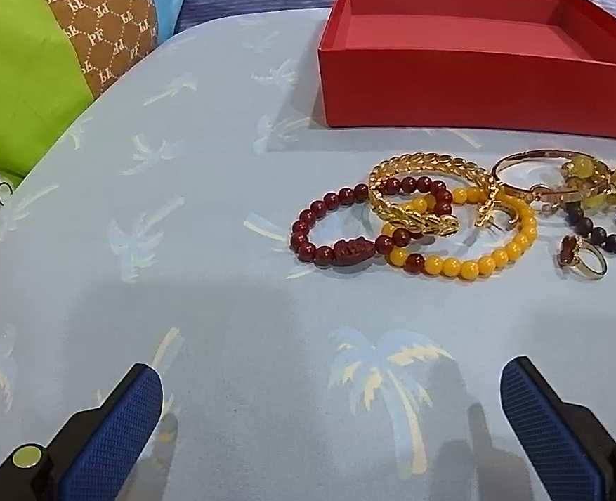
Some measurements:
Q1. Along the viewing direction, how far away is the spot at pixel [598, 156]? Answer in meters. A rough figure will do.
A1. Looking through the camera, the spot at pixel [598, 156] is about 0.21m away.

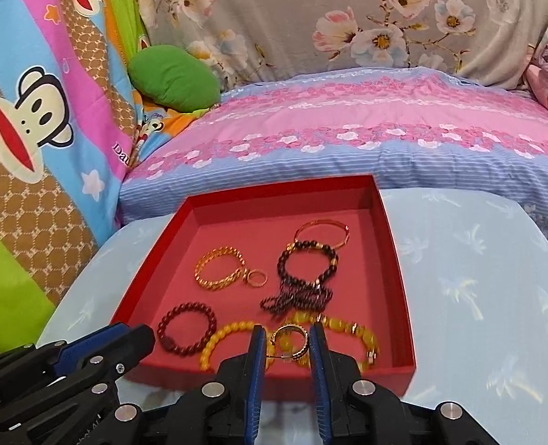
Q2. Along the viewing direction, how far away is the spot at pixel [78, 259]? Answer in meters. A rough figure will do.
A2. Looking through the camera, the spot at pixel [78, 259] is about 0.40m away.

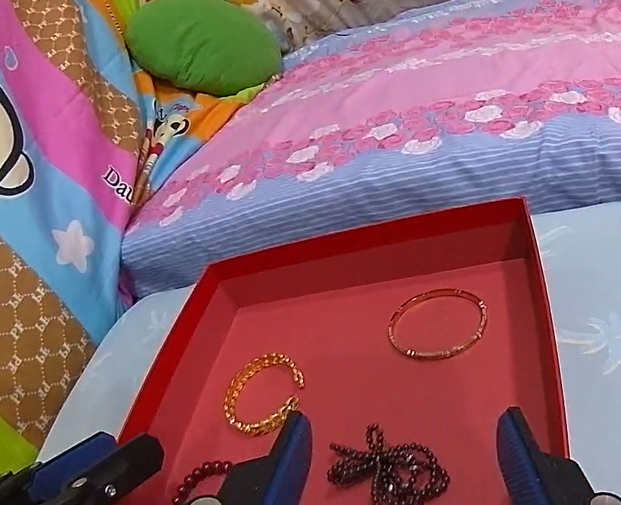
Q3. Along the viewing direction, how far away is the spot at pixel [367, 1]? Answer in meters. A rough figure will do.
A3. Looking through the camera, the spot at pixel [367, 1] is about 0.98m away.

